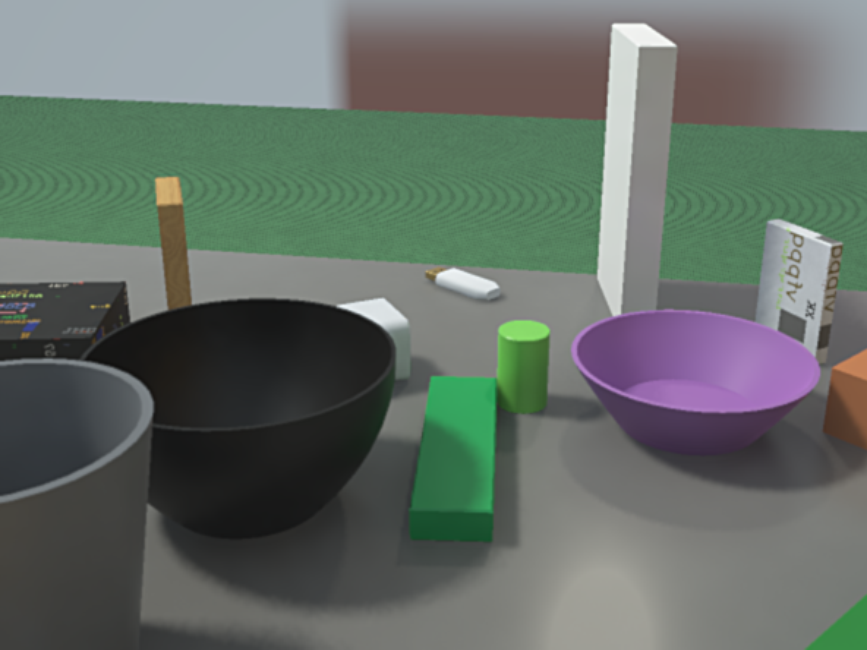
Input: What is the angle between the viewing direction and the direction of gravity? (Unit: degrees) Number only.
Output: 67
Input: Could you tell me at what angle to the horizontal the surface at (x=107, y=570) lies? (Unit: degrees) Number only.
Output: 82
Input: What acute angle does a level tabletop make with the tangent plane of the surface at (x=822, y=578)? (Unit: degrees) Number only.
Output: 0
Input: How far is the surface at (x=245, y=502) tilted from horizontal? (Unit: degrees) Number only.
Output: 64
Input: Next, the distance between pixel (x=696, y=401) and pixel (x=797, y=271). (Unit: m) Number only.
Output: 0.100
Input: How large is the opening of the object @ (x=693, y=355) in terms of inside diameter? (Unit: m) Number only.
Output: 0.105
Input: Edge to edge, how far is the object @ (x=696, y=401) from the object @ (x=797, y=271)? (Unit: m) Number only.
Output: 0.042
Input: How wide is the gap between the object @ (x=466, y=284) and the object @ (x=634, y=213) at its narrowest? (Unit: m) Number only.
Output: 0.063
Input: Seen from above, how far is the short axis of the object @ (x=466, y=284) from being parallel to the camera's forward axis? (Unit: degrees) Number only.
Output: 45
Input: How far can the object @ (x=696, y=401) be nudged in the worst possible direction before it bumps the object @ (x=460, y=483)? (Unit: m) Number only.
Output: 0.039
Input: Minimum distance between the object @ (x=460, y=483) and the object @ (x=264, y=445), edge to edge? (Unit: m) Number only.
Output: 0.020
